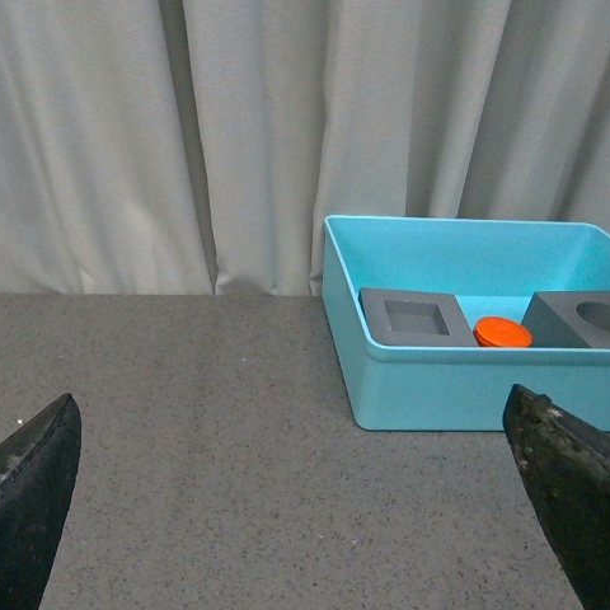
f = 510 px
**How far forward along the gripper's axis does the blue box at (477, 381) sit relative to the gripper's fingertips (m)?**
0.243 m.

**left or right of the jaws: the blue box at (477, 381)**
Right.

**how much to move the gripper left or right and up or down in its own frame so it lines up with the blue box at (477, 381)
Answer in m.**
Right: 0.182 m and down: 0.184 m.

